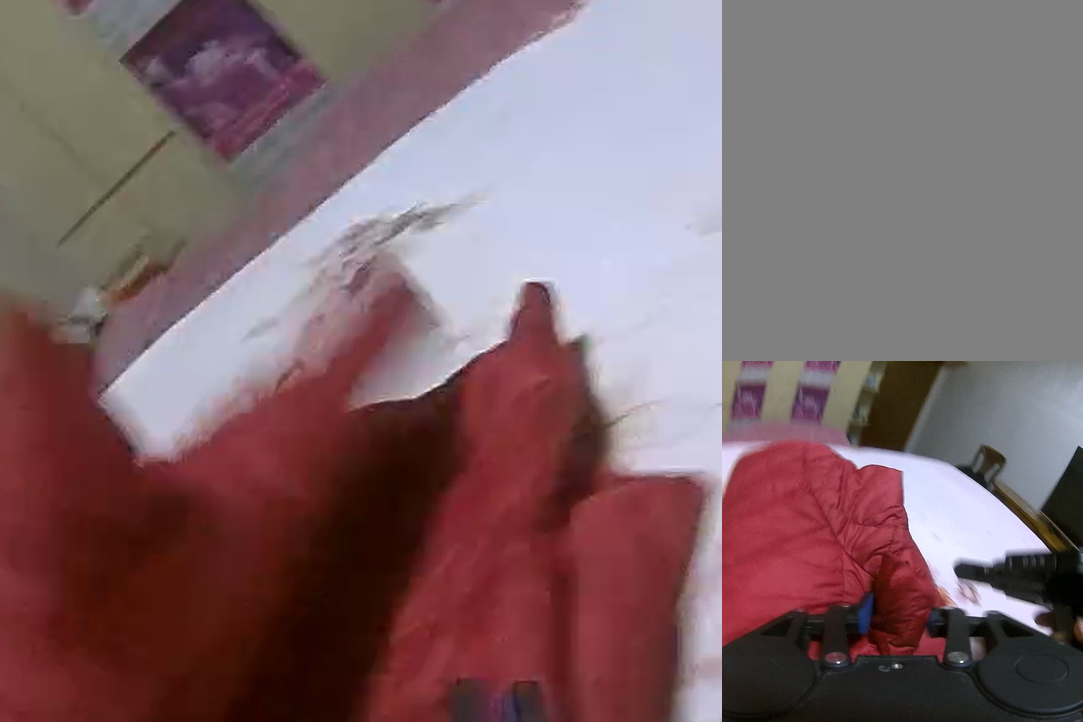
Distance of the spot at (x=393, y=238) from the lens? 50.2 cm.
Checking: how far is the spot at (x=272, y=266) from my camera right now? 63.7 cm.
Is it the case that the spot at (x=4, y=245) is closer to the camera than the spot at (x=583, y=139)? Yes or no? No.
